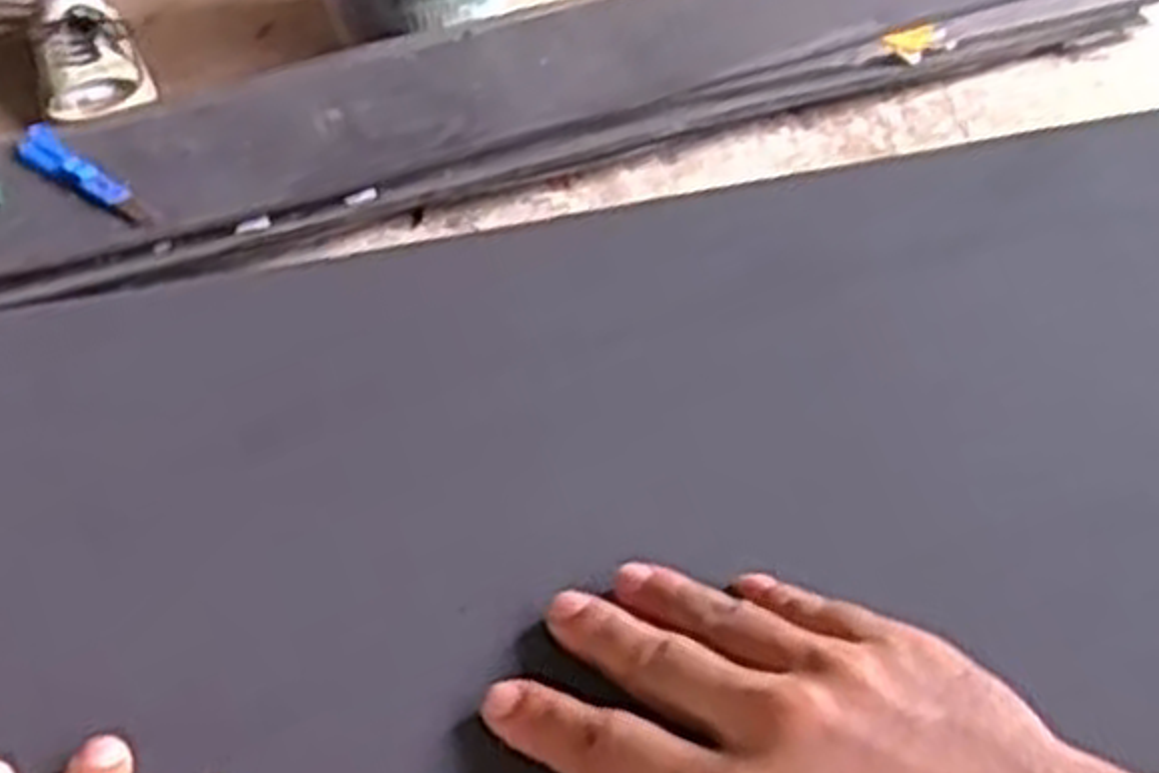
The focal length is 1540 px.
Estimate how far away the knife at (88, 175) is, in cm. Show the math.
Edges: (23, 133), (149, 226)
Actual size across the line of sight: about 13.3 cm
Apparent size = sqrt((149 - 23)^2 + (226 - 133)^2) = 157 px
Depth = focal length * actual size / apparent size = 1540 * 13.3 / 157 = 130.5 cm
